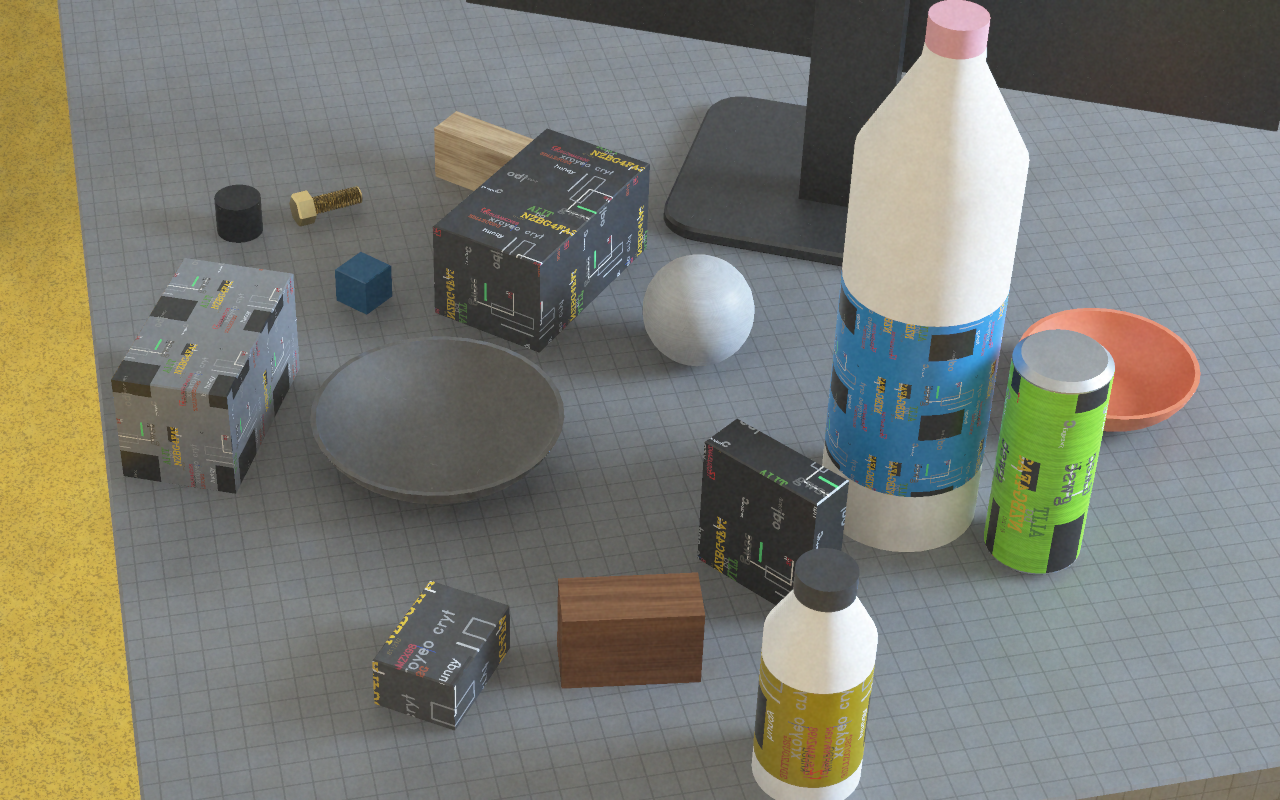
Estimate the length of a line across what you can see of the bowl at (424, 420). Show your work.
Physical size ≈ 14.2 cm
Opposite edges: (311, 420), (563, 420)
Size in pixels = 563 - 311 = 252 px
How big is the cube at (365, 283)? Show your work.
Physical size ≈ 3.9 cm
Opposite edges: (335, 269), (391, 296)
Size in pixels = sqrt((391 - 335)^2 + (296 - 269)^2) = 62 px
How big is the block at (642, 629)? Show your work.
Physical size ≈ 7.4 cm
Opposite edges: (557, 633), (704, 627)
Size in pixels = sqrt((704 - 557)^2 + (633 - 627)^2) = 147 px
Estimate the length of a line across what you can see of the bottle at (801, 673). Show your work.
Physical size ≈ 5.3 cm
Opposite edges: (760, 669), (872, 680)
Size in pixels = sqrt((872 - 760)^2 + (680 - 669)^2) = 113 px
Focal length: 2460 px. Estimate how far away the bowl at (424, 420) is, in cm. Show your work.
Depth = focal length * physical size / size in pixels = 2460 * 14.2 / 252 = 138.6 cm
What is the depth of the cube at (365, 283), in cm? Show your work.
Depth = focal length * physical size / size in pixels = 2460 * 3.9 / 62 = 154.7 cm
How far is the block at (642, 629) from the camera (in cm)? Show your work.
Depth = focal length * physical size / size in pixels = 2460 * 7.4 / 147 = 123.8 cm
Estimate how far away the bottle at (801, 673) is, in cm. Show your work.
Depth = focal length * physical size / size in pixels = 2460 * 5.3 / 113 = 115.4 cm
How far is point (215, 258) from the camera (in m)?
1.548
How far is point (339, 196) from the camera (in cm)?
158.3
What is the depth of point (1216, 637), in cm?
130.7
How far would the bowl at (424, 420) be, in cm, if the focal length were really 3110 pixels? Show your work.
Depth = focal length * physical size / size in pixels = 3110 * 14.2 / 252 = 175.2 cm
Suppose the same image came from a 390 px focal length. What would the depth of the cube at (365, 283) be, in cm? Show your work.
Depth = focal length * physical size / size in pixels = 390 * 3.9 / 62 = 24.5 cm
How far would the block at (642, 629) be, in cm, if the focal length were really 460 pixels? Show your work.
Depth = focal length * physical size / size in pixels = 460 * 7.4 / 147 = 23.2 cm
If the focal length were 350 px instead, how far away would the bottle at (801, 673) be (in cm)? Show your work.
Depth = focal length * physical size / size in pixels = 350 * 5.3 / 113 = 16.4 cm
